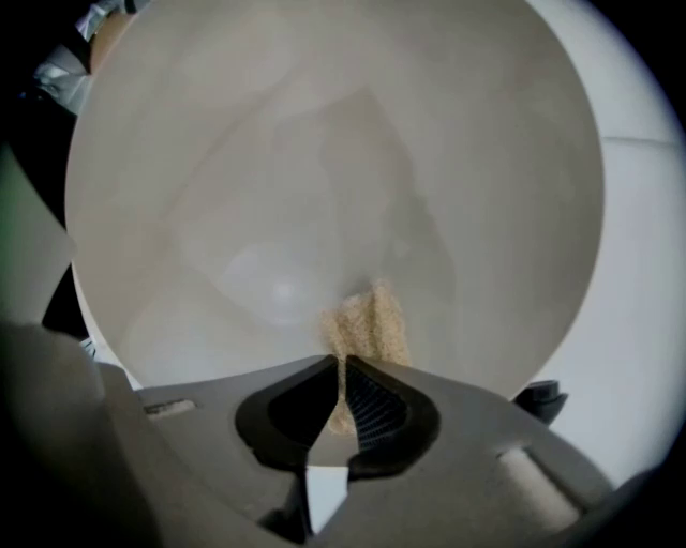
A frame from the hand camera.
Prompt: Would you say the surface at <430, 280> is behind the surface at <422, 405>, depth-wise, from the camera's view? Answer in JSON.
Response: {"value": true}

Prompt: What's the range from the camera to the surface at <366, 348>? Report lengths in centimeters. Answer in JSON.
Response: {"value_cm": 11.4}

Prompt: Camera-to-surface at <354, 347> range? Report lengths in centimeters. Answer in JSON.
Response: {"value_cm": 11.5}

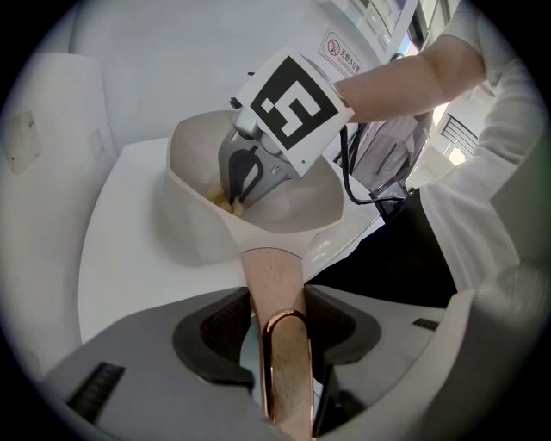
Prompt: Would you say the surface at <312, 133> is behind the surface at <222, 152>, depth-wise, from the camera's view? Answer in JSON.
Response: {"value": false}

Prompt: What's the range from the camera to the surface at <327, 301>? Report lengths in centimeters. Answer in JSON.
Response: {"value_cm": 6.3}

Prompt: Camera-to-surface at <260, 152> range? Report lengths in centimeters. Answer in JSON.
Response: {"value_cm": 14.3}

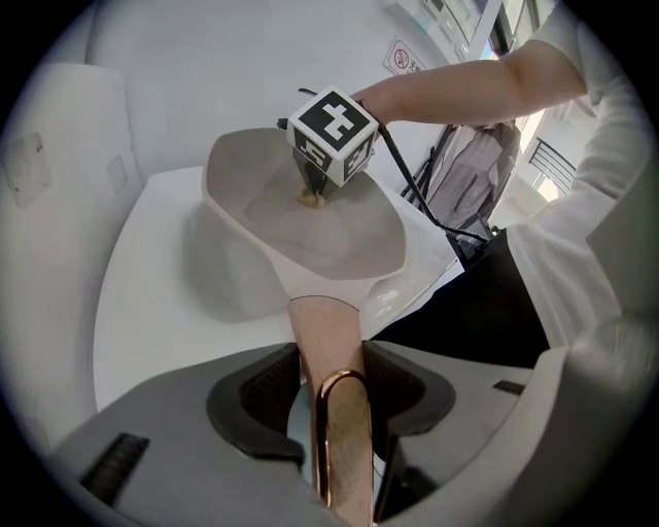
Prompt: Would you say the surface at <354, 155> is behind the surface at <436, 154>, depth-wise, from the camera's view? Answer in JSON.
Response: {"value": false}

Prompt: What's the range from the camera to the surface at <399, 143>? Report lengths in centimeters. Answer in JSON.
Response: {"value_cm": 48.0}

Prompt: Camera-to-surface at <359, 344> range? Report lengths in centimeters. Answer in JSON.
Response: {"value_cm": 9.8}

